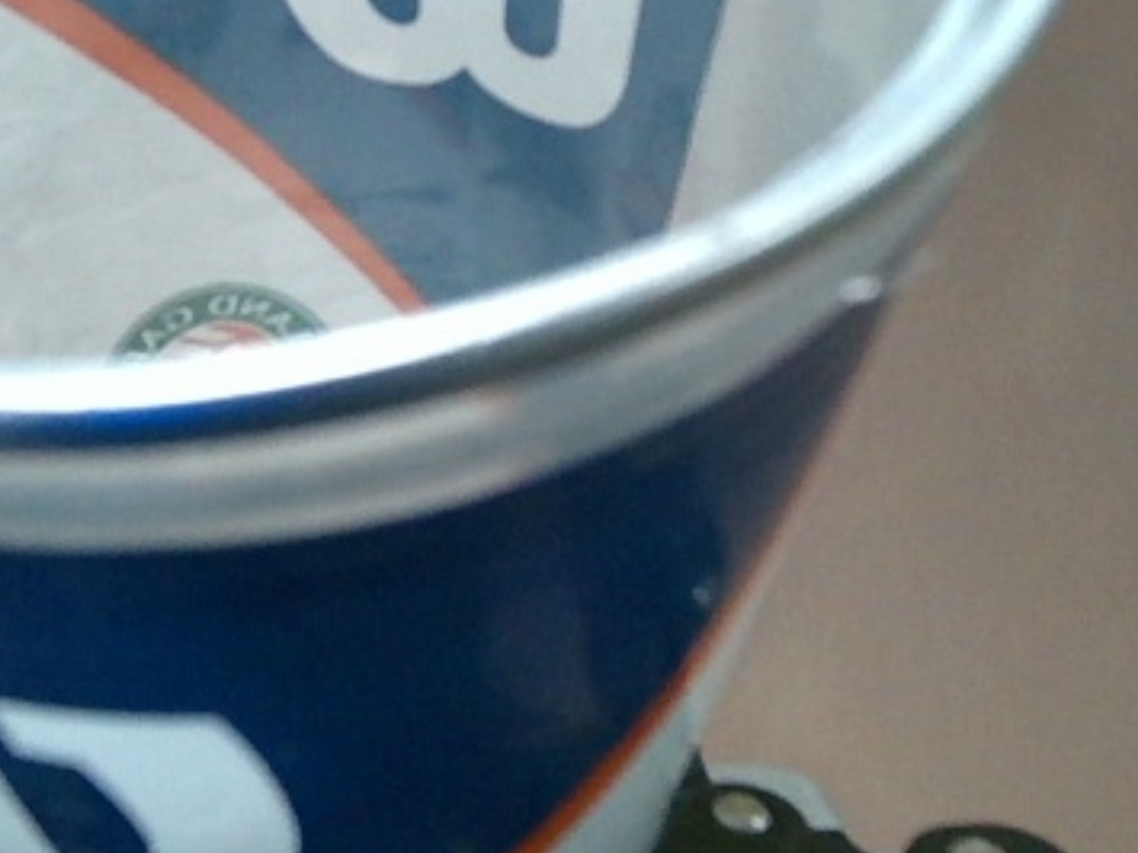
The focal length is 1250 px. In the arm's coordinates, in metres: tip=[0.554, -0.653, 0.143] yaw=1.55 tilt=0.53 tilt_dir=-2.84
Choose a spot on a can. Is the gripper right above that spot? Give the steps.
Can: at (200, 81)
Spot straight below the gripper: (335, 733)
Gap right in the picture ≈ -0.004 m
Gap up in the picture ≈ 0.072 m
Picture right, in the arm's axes = (cos(yaw), sin(yaw)) = (cos(1.55), sin(1.55)) = (0.021, 1.000)
Picture up, in the arm's axes = (-sin(yaw), cos(yaw)) = (-1.000, 0.021)
Move = gap right × picture right + gap up × picture up = -0.004 × (0.021, 1.000) + 0.072 × (-1.000, 0.021) = (-0.072, -0.002) m
New position = tip + move = (0.554, -0.653) + (-0.072, -0.002) = (0.482, -0.655) m
Distance to move = √((-0.072)² + (-0.002)²) = 0.072 m
Lined up (within 0.02 m)? 0.072 ≥ 0.02, so no
